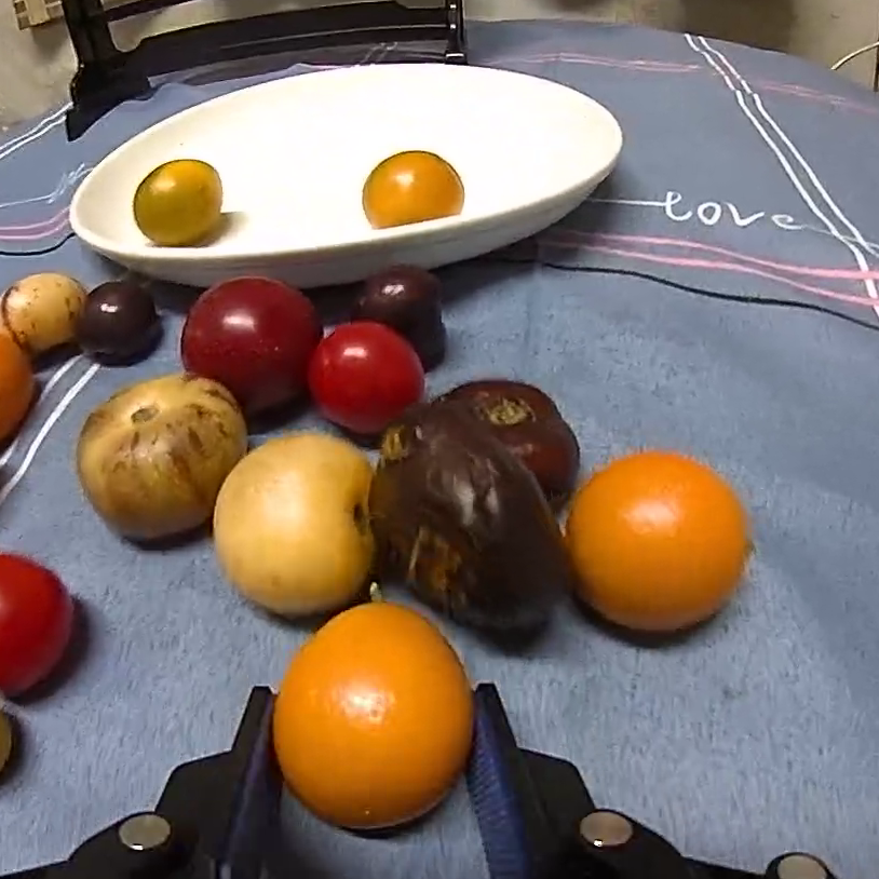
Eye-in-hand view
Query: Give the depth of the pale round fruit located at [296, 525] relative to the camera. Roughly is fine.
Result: 13 cm
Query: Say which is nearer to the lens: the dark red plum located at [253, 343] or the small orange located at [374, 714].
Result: the small orange
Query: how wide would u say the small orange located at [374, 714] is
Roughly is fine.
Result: 3 cm
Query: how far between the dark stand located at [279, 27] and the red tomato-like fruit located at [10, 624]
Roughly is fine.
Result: 56 cm
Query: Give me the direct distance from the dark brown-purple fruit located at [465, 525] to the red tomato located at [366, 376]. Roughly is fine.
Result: 7 cm
